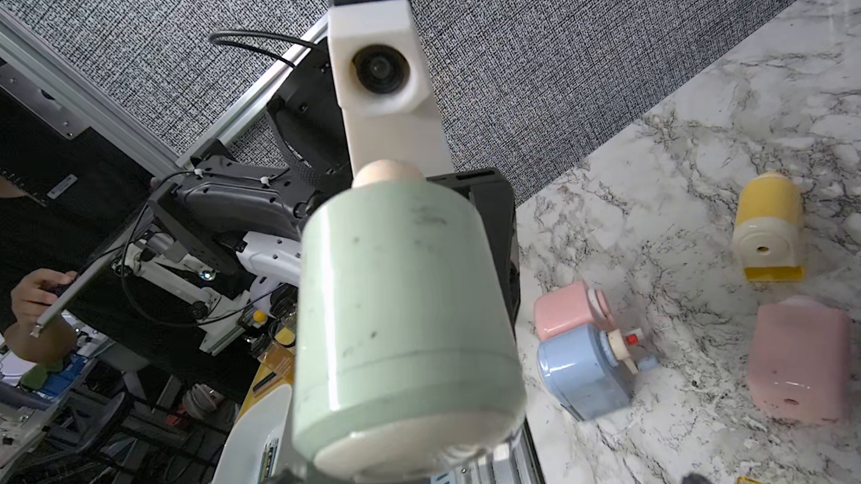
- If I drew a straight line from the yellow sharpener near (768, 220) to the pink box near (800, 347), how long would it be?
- around 11.3 cm
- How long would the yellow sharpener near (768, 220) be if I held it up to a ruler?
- around 9.7 cm
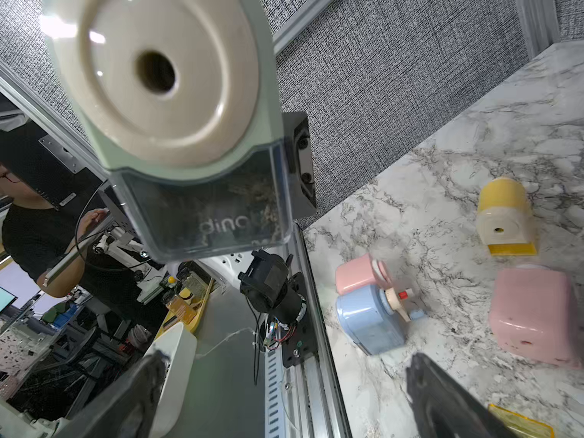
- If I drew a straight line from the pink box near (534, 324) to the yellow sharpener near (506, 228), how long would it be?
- around 12.3 cm
